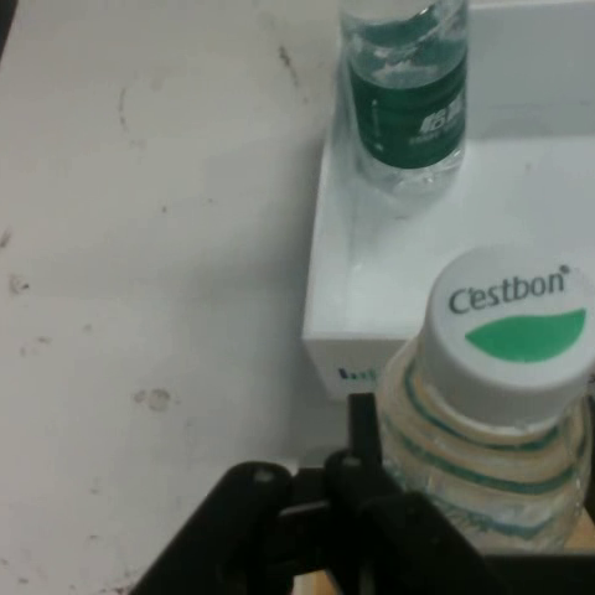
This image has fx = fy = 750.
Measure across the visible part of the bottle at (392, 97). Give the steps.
Actual size ≈ 5.7 cm
Edges: (351, 97), (464, 97)
Size in pixels = 464 - 351 = 113 px
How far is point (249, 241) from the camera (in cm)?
45.2
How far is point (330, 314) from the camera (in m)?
0.374
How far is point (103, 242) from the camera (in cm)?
46.9
